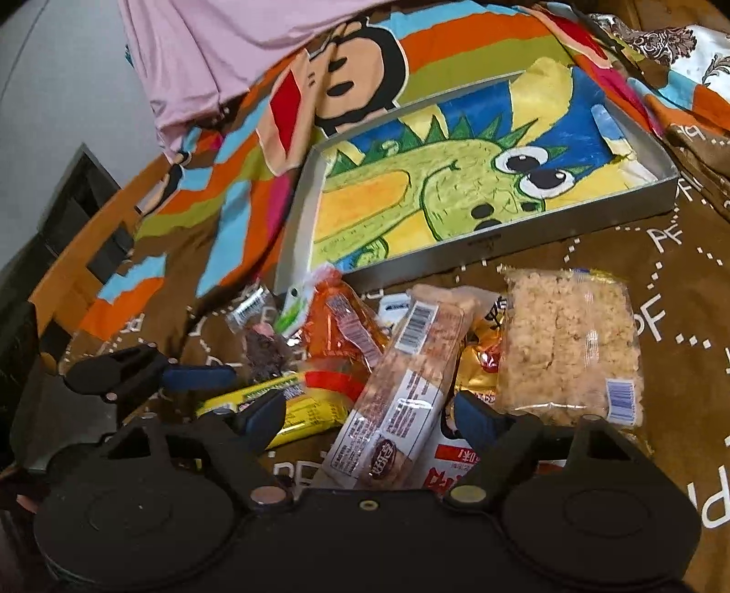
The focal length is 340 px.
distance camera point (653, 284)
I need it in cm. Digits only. 14.8
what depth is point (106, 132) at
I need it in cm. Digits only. 90.4
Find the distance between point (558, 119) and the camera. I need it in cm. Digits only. 27.5
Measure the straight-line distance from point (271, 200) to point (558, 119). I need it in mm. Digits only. 342
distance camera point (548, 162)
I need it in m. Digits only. 0.256
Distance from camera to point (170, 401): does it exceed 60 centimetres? No.
